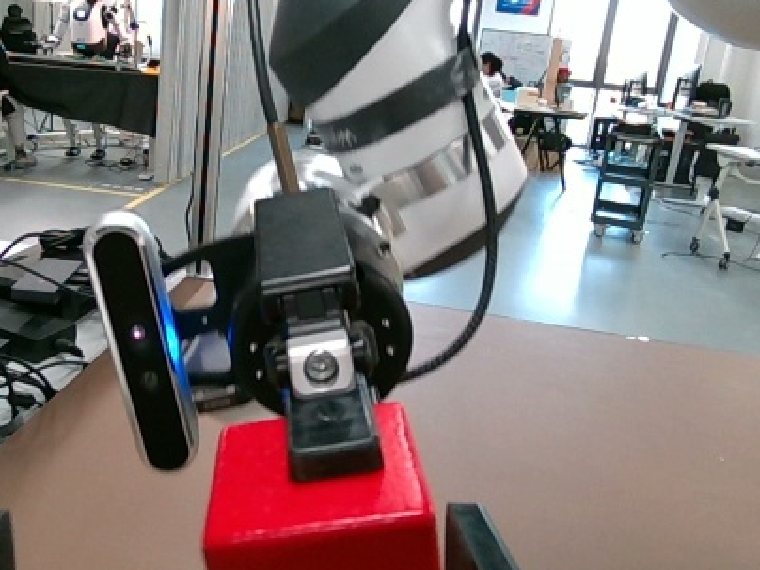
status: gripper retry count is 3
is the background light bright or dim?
bright, with daylight from the windows
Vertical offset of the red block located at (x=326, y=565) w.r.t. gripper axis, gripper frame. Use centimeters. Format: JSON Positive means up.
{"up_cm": -2.0}
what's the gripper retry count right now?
3 retries
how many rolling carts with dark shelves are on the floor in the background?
there is one rolling cart with dark shelves.
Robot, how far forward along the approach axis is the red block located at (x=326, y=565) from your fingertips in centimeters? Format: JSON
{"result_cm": 1.7}
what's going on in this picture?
a white and grey robot arm with a black gripper and a camera on its side is at a red block over a brown table, with an office or lab space behind it.
